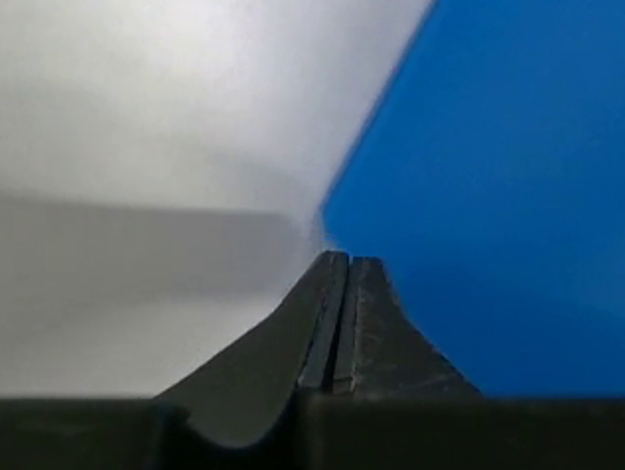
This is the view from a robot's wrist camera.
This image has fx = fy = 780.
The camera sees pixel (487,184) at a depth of 143 mm.
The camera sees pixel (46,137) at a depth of 130 mm.
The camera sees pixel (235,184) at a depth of 159 mm.
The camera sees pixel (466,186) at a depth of 147 mm.
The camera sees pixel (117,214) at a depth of 148 mm.
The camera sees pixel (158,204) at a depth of 152 mm.
